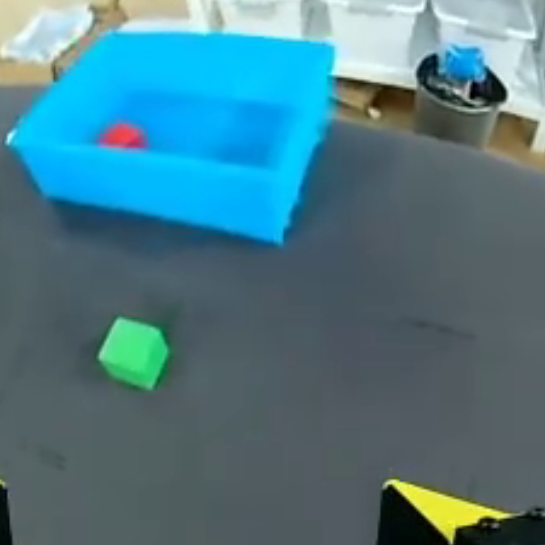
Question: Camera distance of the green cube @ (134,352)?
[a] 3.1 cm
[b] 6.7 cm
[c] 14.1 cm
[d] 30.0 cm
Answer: [d]

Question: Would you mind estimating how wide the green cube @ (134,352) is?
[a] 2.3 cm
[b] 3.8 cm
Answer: [b]

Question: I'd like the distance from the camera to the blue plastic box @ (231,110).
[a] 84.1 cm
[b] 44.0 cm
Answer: [b]

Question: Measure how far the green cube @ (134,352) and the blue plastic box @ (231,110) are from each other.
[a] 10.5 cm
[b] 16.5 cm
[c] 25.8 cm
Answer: [c]

